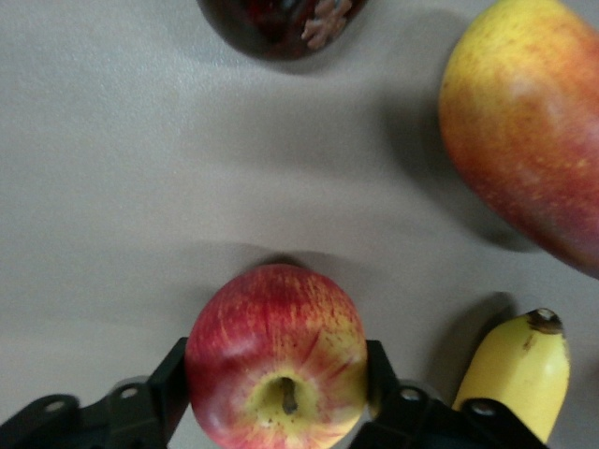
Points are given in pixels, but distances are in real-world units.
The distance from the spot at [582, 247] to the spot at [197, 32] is 0.166 meters.
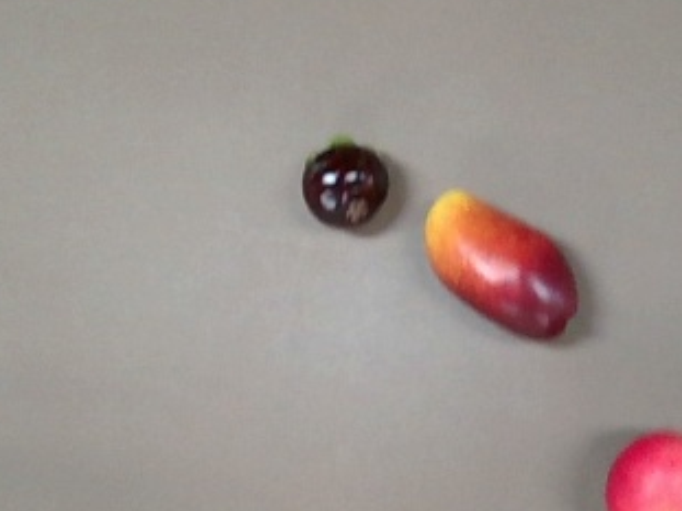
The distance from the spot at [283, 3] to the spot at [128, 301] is 0.262 meters.
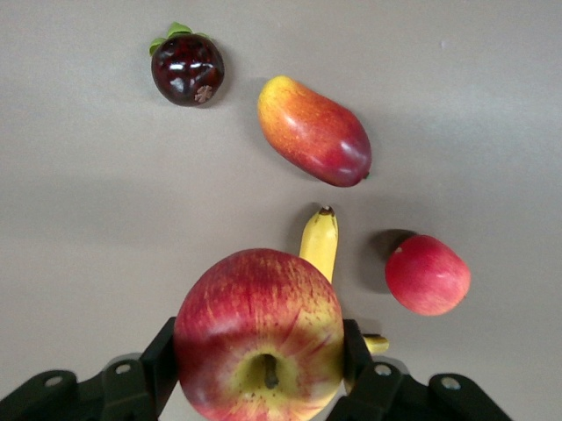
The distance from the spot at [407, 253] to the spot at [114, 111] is 0.317 meters.
